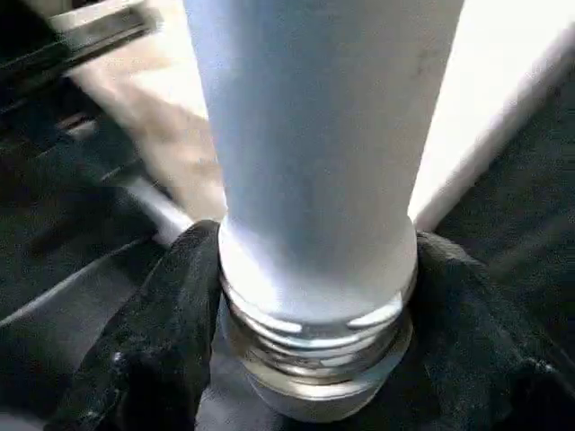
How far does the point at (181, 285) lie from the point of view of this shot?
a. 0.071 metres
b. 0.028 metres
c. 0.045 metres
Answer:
a.
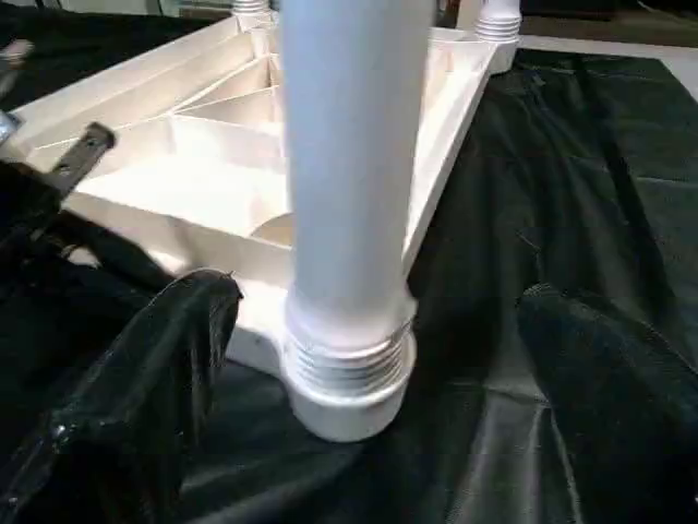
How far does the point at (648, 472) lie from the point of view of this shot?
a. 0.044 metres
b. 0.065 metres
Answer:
b.
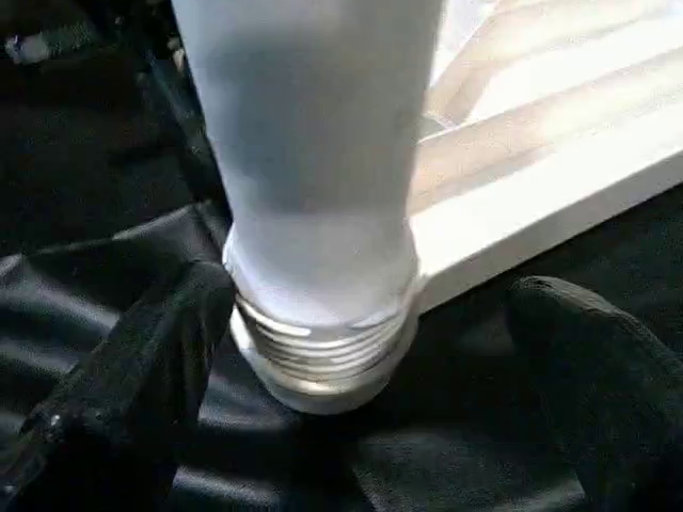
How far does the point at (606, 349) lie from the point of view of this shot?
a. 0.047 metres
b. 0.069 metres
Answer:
b.
